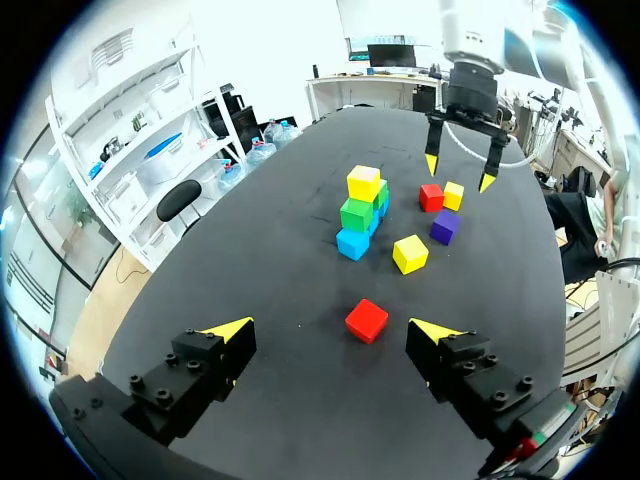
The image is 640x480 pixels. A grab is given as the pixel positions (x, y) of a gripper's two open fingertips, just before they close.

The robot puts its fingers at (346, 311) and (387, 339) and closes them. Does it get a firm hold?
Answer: Yes

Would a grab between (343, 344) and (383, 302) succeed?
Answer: Yes

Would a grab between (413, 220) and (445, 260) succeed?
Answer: No

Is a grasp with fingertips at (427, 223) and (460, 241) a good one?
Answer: Yes

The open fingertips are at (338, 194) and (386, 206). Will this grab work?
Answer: Yes

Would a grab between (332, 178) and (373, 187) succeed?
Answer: No

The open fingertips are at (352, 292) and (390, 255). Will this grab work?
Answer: No

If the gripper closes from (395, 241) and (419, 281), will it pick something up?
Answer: Yes

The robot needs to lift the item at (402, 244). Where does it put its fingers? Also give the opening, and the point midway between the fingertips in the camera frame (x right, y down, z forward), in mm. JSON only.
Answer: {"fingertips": [[393, 276], [425, 244]], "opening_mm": 66, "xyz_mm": [99, 18, 245]}

